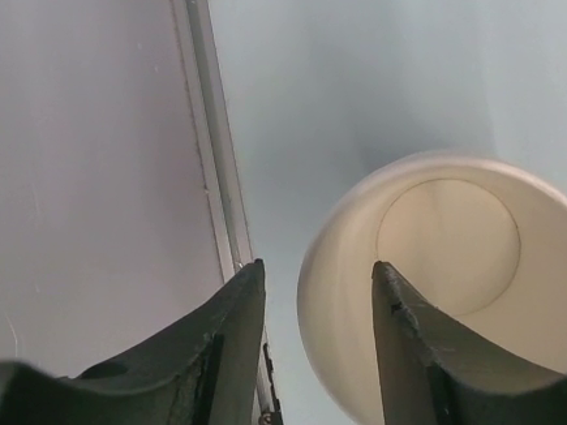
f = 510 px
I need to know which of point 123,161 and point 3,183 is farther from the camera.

point 123,161

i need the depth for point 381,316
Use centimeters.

about 12.3 centimetres

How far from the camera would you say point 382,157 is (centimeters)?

about 28.8 centimetres

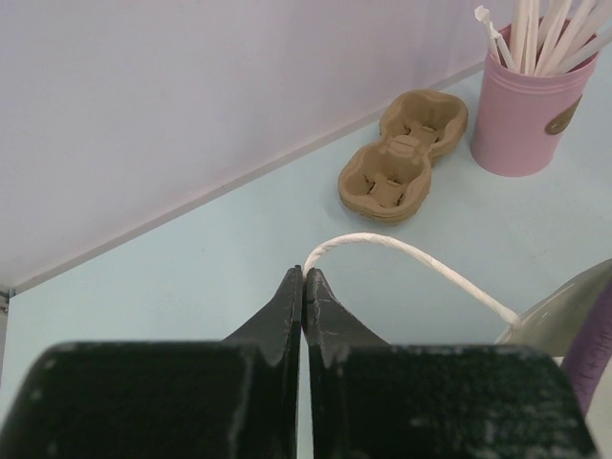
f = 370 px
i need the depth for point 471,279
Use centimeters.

about 43.7 centimetres

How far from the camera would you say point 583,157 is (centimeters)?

about 48.5 centimetres

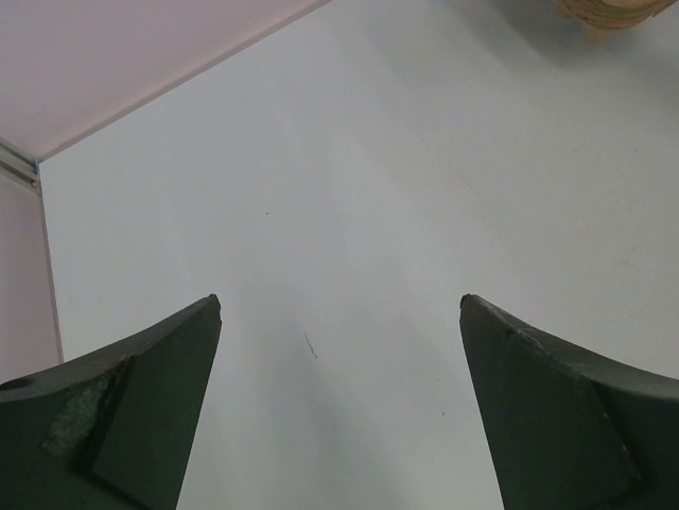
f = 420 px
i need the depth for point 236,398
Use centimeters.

about 36.6 centimetres

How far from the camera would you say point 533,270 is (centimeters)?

about 34.6 centimetres

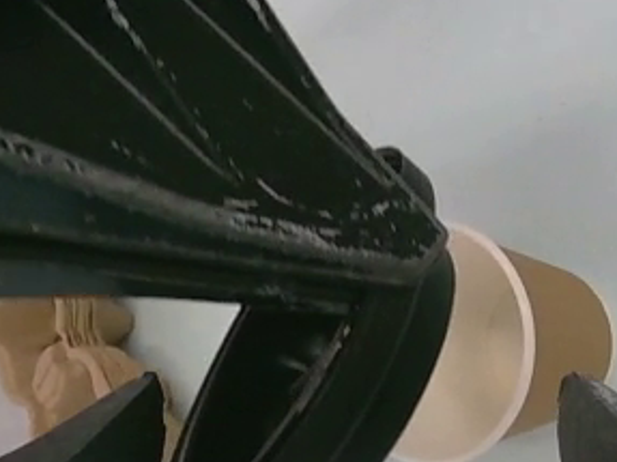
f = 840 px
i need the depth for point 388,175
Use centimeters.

about 14.0 centimetres

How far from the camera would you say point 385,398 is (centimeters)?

about 13.6 centimetres

